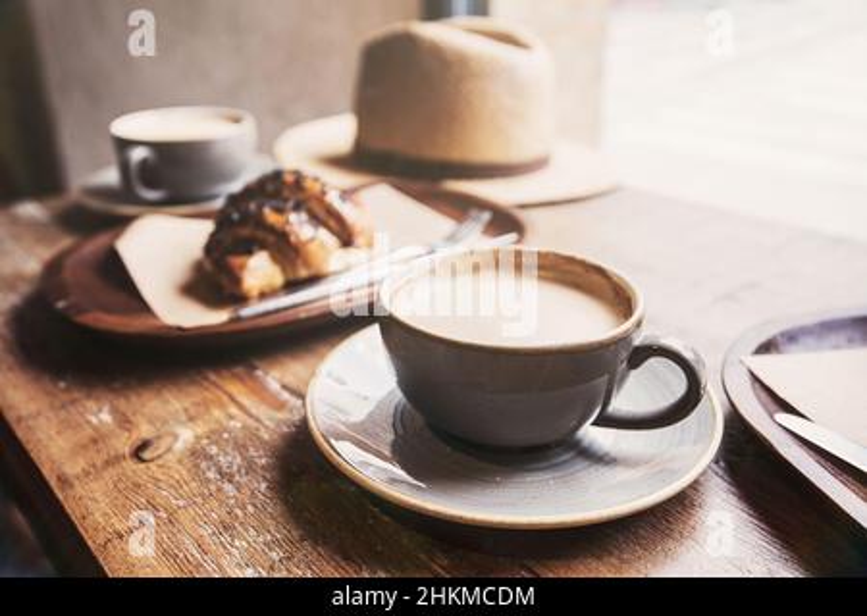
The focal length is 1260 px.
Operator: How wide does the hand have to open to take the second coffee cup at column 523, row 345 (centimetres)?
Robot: Approx. 8.9 cm
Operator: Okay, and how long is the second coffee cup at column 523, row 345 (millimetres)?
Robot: Approx. 150 mm
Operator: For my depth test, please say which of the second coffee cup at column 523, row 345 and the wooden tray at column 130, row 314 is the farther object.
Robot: The wooden tray
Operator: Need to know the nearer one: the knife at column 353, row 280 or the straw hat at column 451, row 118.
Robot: The knife
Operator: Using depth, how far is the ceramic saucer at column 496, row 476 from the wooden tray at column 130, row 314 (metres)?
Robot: Approx. 0.260 m
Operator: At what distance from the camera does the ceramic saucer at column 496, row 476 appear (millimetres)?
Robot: Approx. 570 mm
